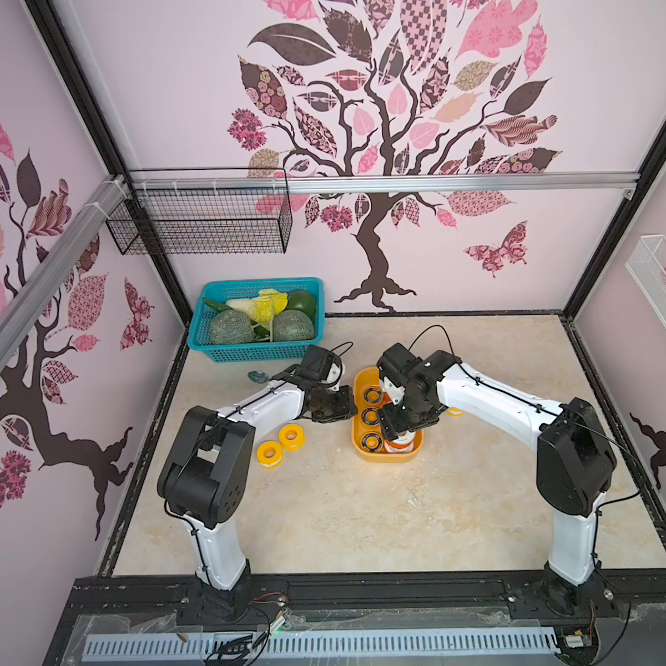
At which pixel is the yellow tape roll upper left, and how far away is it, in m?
(292, 437), 0.959 m
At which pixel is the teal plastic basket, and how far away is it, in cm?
(202, 344), 108.7 cm
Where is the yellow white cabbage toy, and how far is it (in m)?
(261, 309), 1.131 m
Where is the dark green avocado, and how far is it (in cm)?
(303, 299), 115.8 cm
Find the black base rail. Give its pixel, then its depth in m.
(167, 616), 0.734 m
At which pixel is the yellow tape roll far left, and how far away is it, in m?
(270, 455), 0.933 m
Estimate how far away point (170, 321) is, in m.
1.195
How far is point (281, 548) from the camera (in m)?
0.830
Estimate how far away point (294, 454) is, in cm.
95.4
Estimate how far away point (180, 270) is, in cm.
117.3
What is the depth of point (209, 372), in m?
1.093
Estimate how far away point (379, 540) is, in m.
0.829
